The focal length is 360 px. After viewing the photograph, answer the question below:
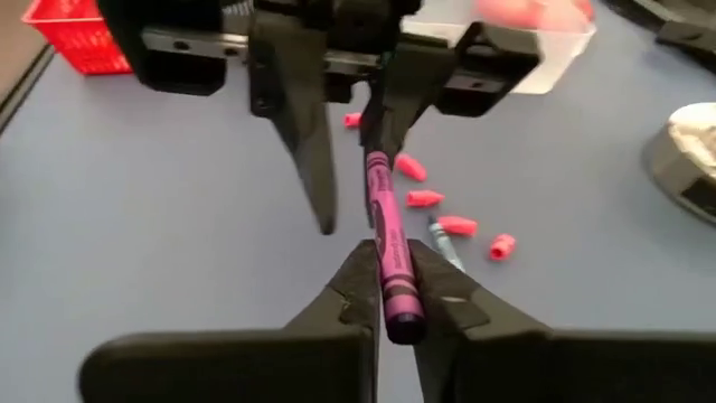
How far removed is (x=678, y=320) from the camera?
0.726 ft

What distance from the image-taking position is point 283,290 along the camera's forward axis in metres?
0.22

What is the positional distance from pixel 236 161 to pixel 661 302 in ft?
1.01

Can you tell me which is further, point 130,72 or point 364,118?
point 130,72

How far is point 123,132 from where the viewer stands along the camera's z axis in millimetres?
299

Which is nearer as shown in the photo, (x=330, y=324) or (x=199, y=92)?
(x=330, y=324)

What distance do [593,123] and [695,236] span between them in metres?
0.13

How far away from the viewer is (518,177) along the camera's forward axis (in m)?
0.29

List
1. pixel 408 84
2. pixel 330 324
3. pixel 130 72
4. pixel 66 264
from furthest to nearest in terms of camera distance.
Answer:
pixel 130 72, pixel 66 264, pixel 408 84, pixel 330 324

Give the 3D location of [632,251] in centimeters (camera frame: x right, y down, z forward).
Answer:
(19.6, 3.5, 25.3)

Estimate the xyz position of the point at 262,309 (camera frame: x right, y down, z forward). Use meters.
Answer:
(-0.053, 0.063, 0.210)

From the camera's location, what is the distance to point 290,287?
220mm

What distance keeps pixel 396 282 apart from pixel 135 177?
0.26m

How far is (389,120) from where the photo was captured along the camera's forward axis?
151mm

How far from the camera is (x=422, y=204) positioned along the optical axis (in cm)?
26.2

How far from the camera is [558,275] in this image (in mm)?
236

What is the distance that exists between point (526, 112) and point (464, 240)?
176mm

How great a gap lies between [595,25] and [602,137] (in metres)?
0.26

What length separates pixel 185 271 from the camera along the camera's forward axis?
0.22 m

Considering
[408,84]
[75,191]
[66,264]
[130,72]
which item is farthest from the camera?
[130,72]

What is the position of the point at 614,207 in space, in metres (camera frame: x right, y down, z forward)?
(0.202, 0.005, 0.278)

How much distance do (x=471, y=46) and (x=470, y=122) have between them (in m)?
0.18

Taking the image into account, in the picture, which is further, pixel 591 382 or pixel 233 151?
pixel 233 151
